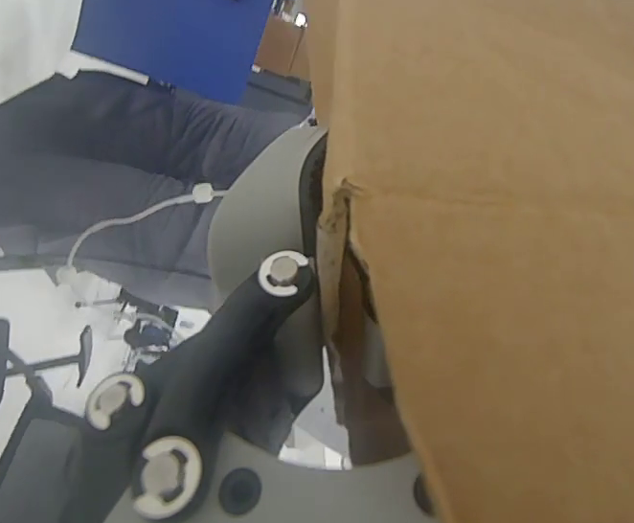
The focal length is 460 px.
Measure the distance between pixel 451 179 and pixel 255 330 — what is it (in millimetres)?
42

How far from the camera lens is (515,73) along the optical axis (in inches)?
3.46

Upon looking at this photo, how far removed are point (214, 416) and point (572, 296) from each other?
55mm

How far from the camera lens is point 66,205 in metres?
0.727

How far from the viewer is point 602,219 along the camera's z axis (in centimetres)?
7.2

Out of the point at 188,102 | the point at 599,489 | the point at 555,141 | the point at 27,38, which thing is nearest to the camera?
the point at 599,489

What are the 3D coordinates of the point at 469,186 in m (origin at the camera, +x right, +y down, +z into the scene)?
(0.025, -0.012, 0.074)

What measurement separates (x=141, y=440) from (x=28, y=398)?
1.988 m

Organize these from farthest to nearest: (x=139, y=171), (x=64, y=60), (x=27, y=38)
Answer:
(x=139, y=171) > (x=64, y=60) > (x=27, y=38)

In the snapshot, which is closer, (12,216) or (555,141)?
(555,141)

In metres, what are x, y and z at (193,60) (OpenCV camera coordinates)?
(-0.156, -0.250, 0.549)

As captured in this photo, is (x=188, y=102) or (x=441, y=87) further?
(x=188, y=102)

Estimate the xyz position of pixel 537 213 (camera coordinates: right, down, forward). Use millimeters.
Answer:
(36, -8, 72)

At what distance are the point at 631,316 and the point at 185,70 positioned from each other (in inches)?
23.15

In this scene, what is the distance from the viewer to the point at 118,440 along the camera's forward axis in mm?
72

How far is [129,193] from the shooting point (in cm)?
76.9

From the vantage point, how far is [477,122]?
8.1cm

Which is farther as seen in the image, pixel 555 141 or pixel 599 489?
pixel 555 141

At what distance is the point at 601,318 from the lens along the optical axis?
65 millimetres

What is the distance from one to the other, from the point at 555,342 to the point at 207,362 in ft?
0.172

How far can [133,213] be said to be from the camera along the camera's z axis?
0.764 m

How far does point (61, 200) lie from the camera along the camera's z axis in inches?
28.51

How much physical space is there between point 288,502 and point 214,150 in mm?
882
